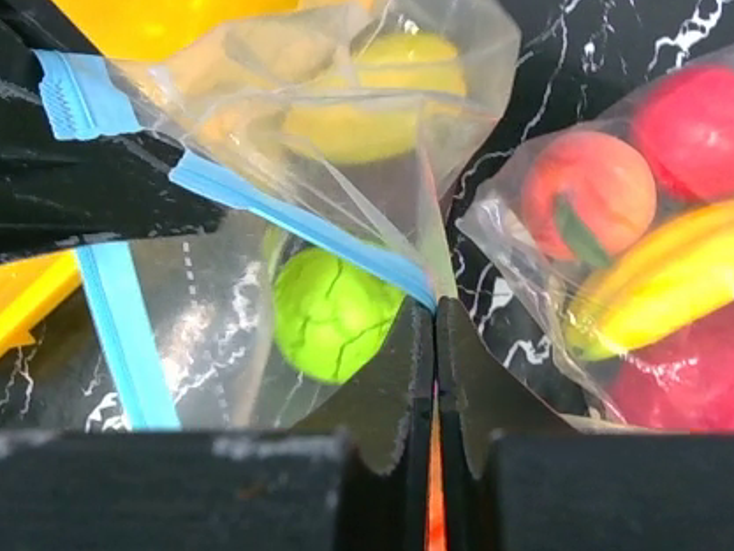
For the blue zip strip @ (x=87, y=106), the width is 0.5 in.
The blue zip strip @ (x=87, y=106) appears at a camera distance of 5.0 in.
